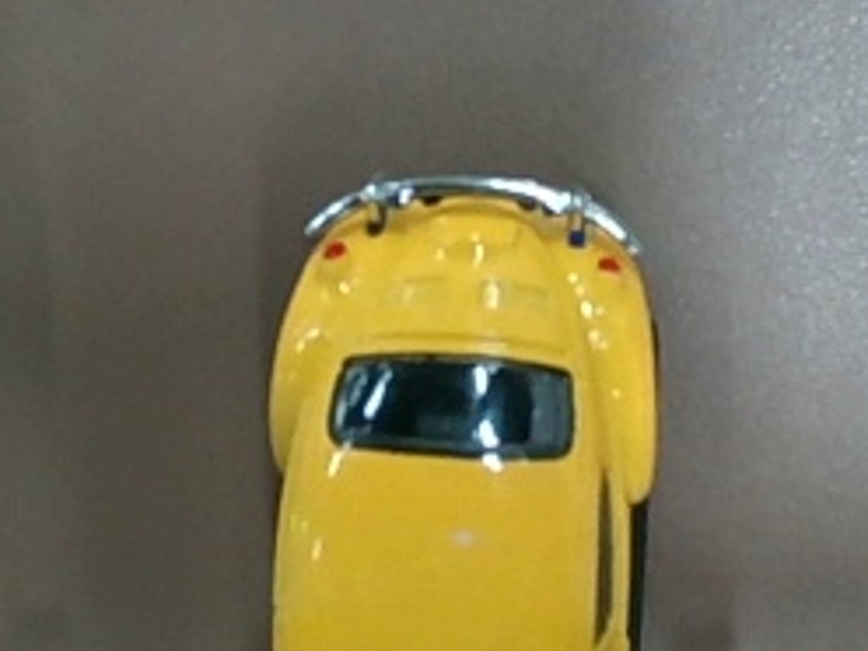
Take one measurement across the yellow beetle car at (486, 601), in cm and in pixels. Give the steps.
Physical size ≈ 4.0 cm
Edges: (274, 595), (638, 607)
Apparent size = √((638 − 274)² + (607 − 595)²) = 364 px
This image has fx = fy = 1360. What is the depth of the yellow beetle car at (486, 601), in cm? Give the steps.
Depth = focal length × physical size ÷ apparent size = 1360 × 4.0 ÷ 364 = 14.9 cm
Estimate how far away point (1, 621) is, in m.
0.183
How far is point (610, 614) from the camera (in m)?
0.151
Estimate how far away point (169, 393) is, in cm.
17.9
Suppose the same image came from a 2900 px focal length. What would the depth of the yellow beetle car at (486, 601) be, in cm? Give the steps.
Depth = focal length × physical size ÷ apparent size = 2900 × 4.0 ÷ 364 = 31.9 cm
